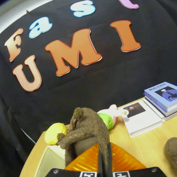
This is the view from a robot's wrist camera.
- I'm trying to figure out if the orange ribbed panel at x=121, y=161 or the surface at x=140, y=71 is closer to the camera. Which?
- The orange ribbed panel at x=121, y=161.
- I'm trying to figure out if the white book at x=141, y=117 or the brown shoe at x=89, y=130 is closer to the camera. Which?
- The brown shoe.
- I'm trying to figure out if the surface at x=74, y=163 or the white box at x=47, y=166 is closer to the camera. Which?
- The surface at x=74, y=163.
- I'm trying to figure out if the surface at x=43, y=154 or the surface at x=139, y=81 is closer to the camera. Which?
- The surface at x=43, y=154.
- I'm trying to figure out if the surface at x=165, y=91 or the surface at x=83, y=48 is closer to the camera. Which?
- The surface at x=165, y=91.
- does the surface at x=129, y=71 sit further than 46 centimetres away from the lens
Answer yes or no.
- Yes.
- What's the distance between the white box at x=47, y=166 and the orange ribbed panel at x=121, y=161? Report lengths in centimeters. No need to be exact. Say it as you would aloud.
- Thirty-two centimetres.
